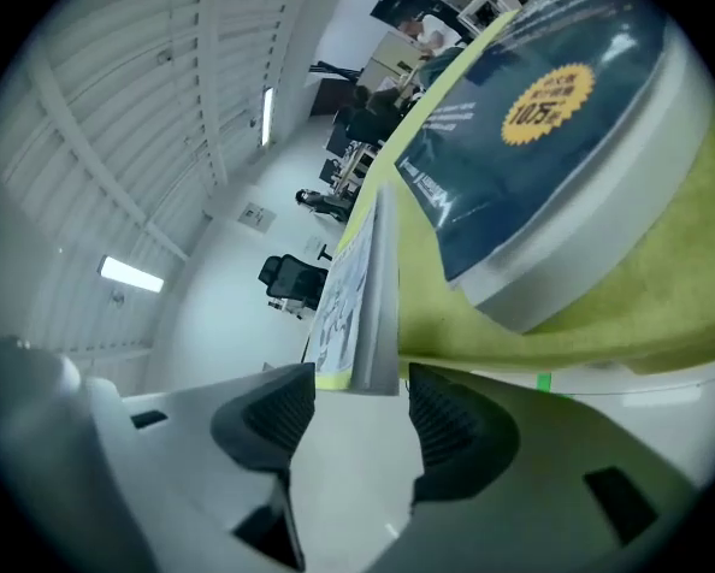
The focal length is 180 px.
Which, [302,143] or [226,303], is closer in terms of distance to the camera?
[226,303]

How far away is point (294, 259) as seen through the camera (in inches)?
79.55

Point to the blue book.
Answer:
[539,130]

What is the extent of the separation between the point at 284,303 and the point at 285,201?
2084 millimetres

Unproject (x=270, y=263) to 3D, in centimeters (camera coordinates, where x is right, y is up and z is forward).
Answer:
(-96.6, 25.5, 189.6)

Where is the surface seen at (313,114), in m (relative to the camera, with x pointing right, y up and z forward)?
(-1.324, 5.098, 4.098)

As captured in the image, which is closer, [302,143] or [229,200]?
[229,200]

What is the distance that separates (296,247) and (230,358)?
2.33 m

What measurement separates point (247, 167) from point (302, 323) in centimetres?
350.2

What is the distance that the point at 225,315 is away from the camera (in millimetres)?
2747

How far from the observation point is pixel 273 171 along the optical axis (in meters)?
3.35

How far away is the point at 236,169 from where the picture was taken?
305.9 cm

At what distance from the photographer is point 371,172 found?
49.1 centimetres

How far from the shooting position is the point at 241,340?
9.182 ft

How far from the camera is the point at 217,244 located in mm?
2802

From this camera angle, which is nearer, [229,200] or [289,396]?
[289,396]

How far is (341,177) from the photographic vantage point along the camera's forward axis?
2.82 meters

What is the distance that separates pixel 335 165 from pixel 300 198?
126.6cm
